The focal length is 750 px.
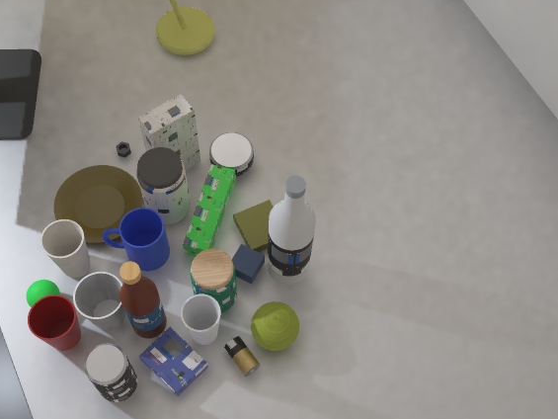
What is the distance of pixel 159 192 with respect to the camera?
1.284m

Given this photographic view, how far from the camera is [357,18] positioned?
164.5 cm

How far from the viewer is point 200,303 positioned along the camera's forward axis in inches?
49.40

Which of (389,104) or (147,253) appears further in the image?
(389,104)

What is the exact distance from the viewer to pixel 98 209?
1.407 meters

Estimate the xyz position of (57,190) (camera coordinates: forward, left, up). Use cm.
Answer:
(142.8, 42.1, 3.7)

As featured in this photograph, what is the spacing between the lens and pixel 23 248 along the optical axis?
137.0 centimetres

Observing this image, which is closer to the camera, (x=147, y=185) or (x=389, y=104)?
(x=147, y=185)

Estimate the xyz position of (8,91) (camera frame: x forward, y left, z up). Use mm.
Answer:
(1518, 546, 238)

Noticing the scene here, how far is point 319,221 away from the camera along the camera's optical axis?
1.412m

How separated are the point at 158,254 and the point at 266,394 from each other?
1.004 feet

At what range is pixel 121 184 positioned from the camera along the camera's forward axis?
4.678 ft

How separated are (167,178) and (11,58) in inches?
20.75

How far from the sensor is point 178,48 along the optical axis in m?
1.570

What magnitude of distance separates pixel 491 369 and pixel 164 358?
0.561 m

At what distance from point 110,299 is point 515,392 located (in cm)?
72.0
